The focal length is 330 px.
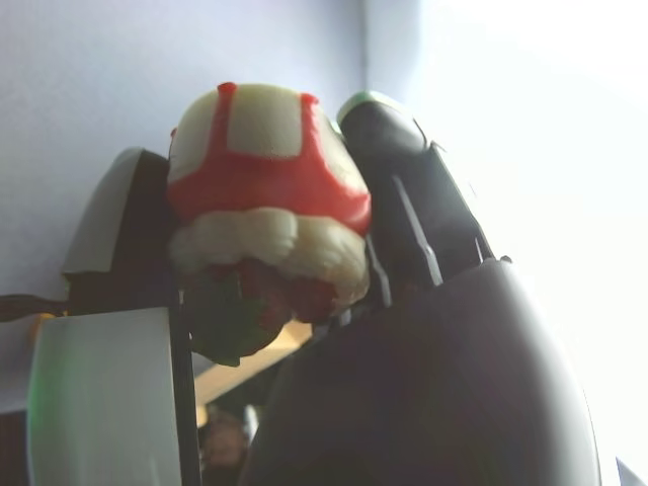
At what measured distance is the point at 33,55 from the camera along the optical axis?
0.169 metres

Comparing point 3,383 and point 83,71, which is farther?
point 3,383

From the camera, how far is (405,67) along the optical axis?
31.7 cm

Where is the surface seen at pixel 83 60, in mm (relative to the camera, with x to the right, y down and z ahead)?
(-150, -114, 186)

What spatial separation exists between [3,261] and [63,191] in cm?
7.7

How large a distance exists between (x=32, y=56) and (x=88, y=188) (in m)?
0.104

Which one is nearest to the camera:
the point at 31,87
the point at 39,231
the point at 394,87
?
the point at 31,87

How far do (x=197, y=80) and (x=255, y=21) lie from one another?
59 millimetres

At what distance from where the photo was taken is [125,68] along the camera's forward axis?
0.205 meters

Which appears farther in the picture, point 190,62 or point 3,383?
point 3,383

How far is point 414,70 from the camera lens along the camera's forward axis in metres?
0.315

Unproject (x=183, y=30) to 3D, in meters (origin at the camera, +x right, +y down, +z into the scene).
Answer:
(-0.104, -0.145, 0.210)

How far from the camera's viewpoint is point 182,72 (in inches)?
9.10

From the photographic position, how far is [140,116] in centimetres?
23.5

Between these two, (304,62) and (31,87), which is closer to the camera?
(31,87)

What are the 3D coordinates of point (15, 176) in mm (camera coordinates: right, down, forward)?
(-213, -53, 209)

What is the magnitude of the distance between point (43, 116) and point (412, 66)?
28.7 cm

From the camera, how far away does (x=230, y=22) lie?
22.6 centimetres

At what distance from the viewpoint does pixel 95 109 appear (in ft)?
0.696

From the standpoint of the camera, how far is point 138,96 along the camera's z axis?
0.223 meters

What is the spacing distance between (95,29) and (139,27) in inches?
0.92

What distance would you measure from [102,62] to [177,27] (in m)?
0.050

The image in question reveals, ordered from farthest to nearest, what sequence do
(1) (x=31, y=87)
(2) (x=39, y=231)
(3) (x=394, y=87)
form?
(3) (x=394, y=87), (2) (x=39, y=231), (1) (x=31, y=87)
